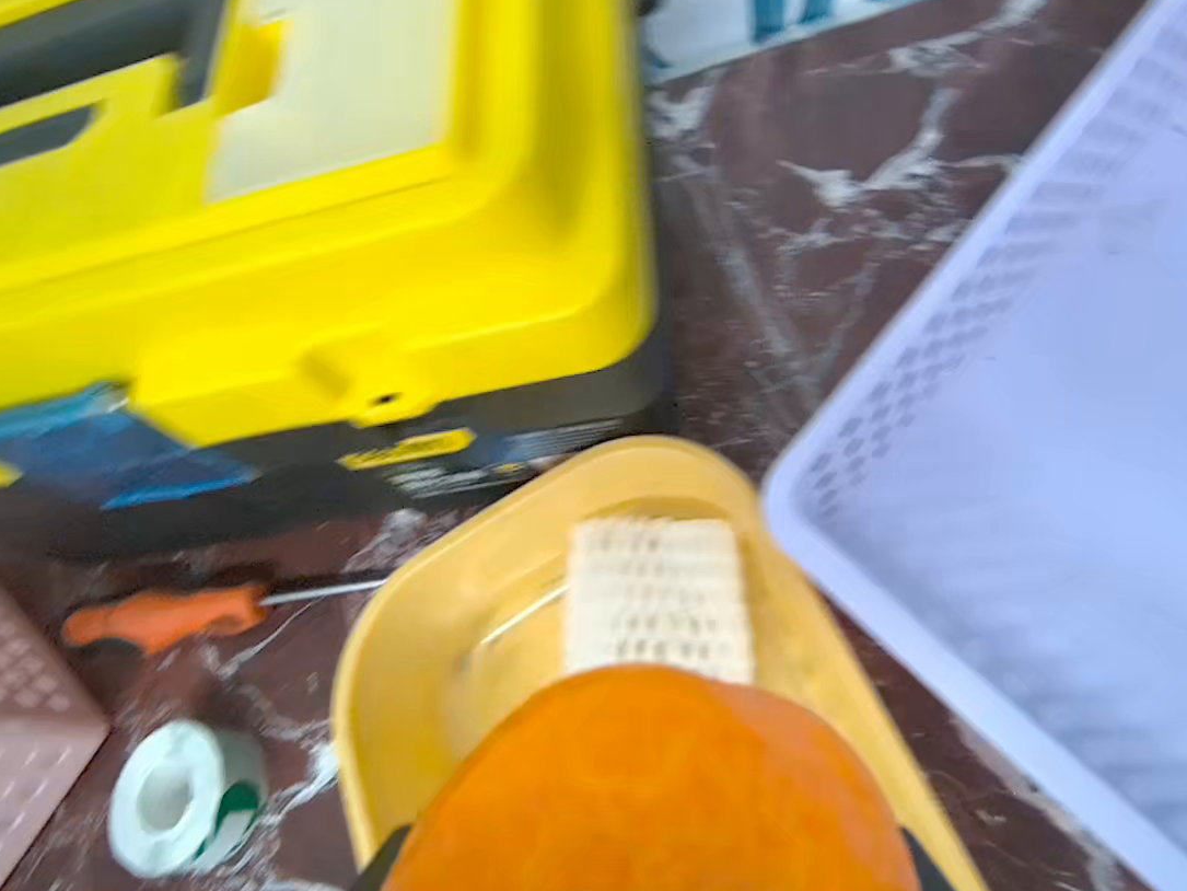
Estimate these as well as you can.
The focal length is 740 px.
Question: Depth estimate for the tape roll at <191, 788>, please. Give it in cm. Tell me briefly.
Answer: The z-distance from the camera to the tape roll at <191, 788> is 30.2 cm.

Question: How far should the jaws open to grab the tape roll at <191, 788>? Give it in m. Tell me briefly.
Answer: The tape roll at <191, 788> measures 0.059 m across.

